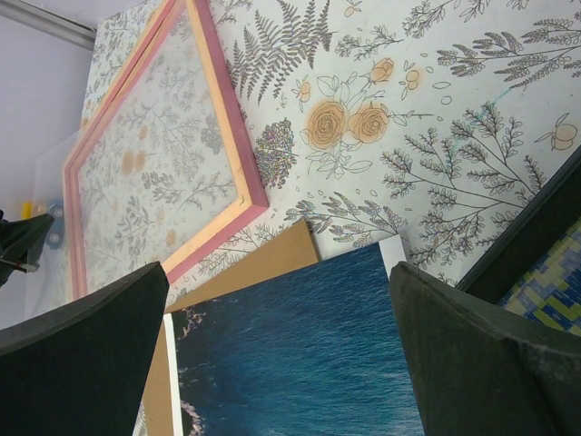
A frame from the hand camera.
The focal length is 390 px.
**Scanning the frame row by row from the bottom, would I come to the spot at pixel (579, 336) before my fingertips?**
Yes.

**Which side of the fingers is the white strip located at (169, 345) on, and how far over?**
Just about 4.7 inches left.

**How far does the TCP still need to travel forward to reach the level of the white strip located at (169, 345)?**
About 3.5 inches along the axis.

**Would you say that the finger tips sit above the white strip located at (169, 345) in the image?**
Yes.

